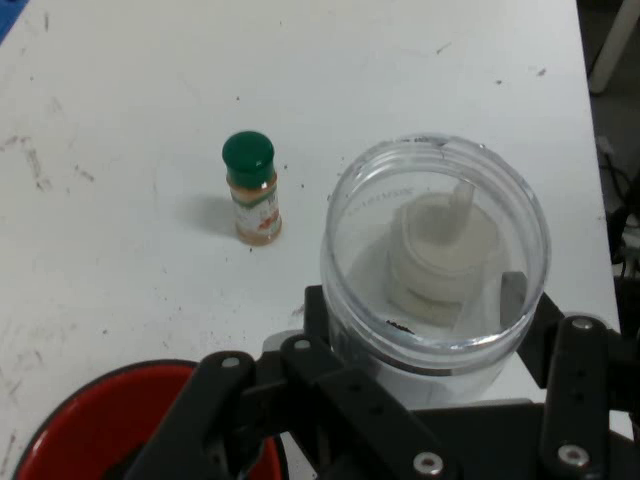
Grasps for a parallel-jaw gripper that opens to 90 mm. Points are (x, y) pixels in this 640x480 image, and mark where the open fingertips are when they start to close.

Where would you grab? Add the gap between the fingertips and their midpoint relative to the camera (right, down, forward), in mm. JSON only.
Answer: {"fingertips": [[212, 181], [290, 172]], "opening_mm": 58, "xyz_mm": [-51, -46, 446]}

